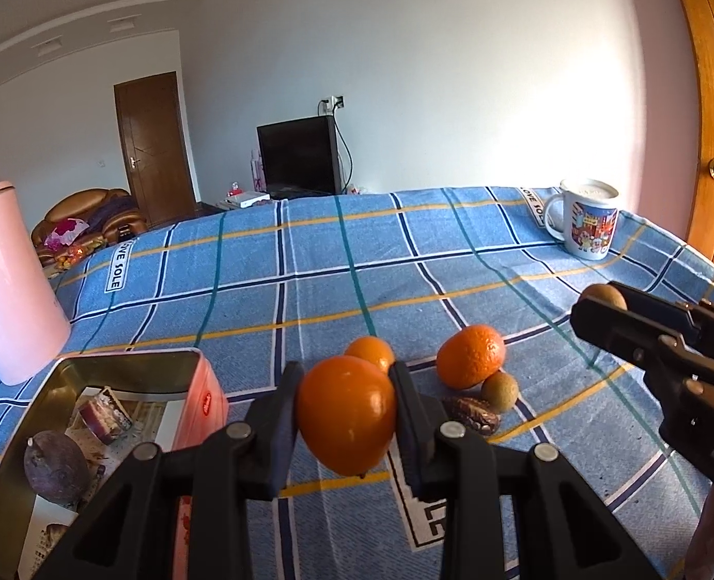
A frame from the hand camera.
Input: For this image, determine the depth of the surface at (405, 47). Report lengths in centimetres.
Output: Somewhere near 109.8 centimetres.
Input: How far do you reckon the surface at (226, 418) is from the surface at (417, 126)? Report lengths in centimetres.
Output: Somewhere around 141.8 centimetres.
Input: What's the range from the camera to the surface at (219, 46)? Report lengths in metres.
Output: Looks like 2.128 metres.
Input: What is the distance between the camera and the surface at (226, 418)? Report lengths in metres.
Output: Depth: 0.186 metres.
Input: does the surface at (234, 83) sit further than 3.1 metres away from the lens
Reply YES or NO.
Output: NO
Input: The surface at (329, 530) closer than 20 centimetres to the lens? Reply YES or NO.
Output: YES
